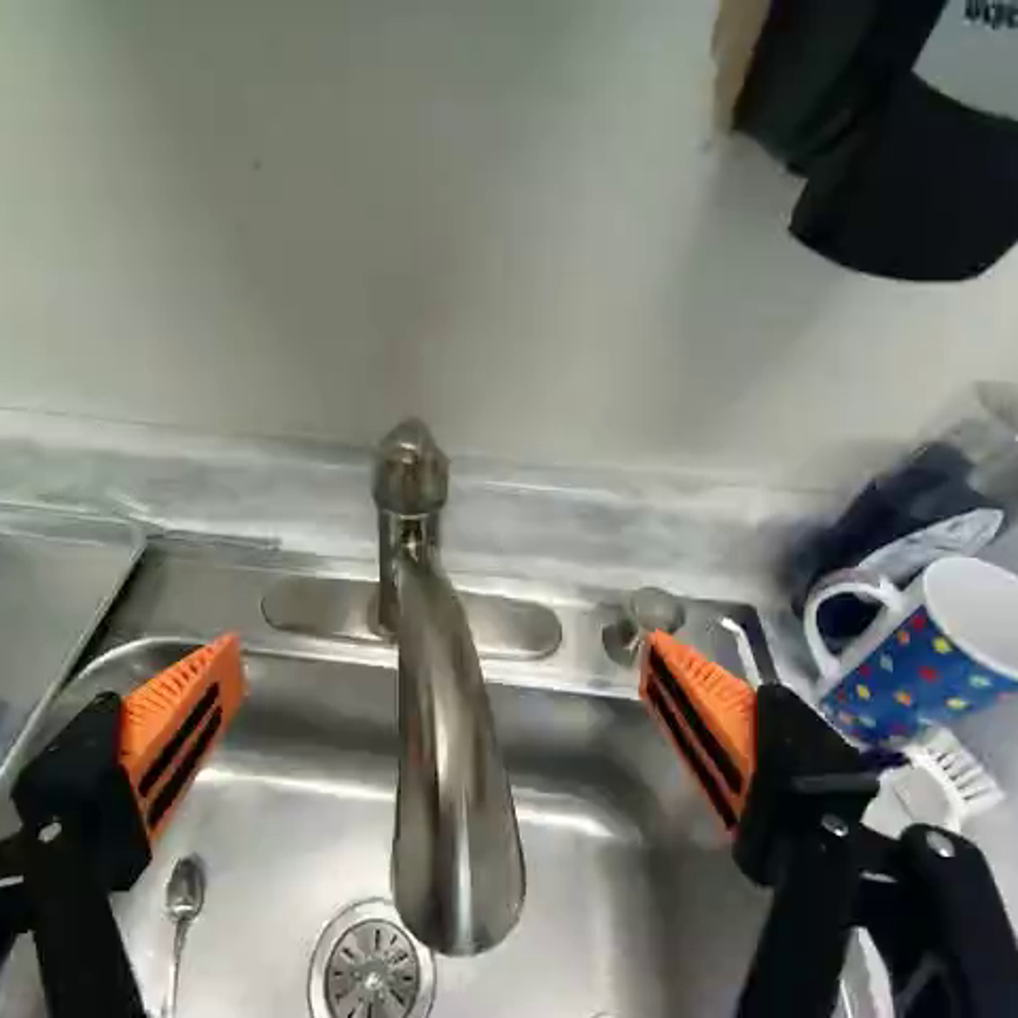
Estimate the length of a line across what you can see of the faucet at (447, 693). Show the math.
Physical span ≈ 23.8 cm
Edges: (432, 436), (463, 954)
Span in the image = √((463 − 432)² + (954 − 436)²) = 519 px
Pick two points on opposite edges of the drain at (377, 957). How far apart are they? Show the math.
Physical span ≈ 11.0 cm
Edges: (312, 957), (431, 957)
Span in the image = 431 − 312 = 119 px
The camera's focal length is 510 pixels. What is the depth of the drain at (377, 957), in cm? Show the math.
Distance from the camera = focal length × physical span / span in the image = 510 × 11.0 / 119 = 47.1 cm
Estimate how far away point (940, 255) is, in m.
0.198
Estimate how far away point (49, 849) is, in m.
0.100
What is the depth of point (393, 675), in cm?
43.4
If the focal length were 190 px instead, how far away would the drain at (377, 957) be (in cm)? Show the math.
Distance from the camera = focal length × physical span / span in the image = 190 × 11.0 / 119 = 17.6 cm
